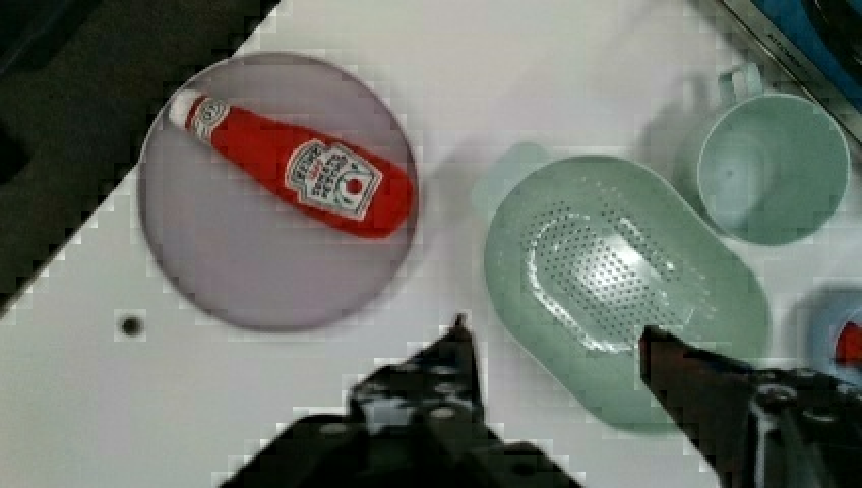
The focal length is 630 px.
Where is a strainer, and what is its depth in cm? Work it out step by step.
Location: (621, 306)
Endpoints: (541, 360), (696, 216)
Size in the image = sqrt((696 - 541)^2 + (360 - 216)^2) = 212 px
Real size: about 17.6 cm
Distance from the camera = focal length * real size / size in the image = 630 * 17.6 / 212 = 52.3 cm
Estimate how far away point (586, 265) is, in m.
0.559
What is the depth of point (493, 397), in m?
0.589
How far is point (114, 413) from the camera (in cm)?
57.8
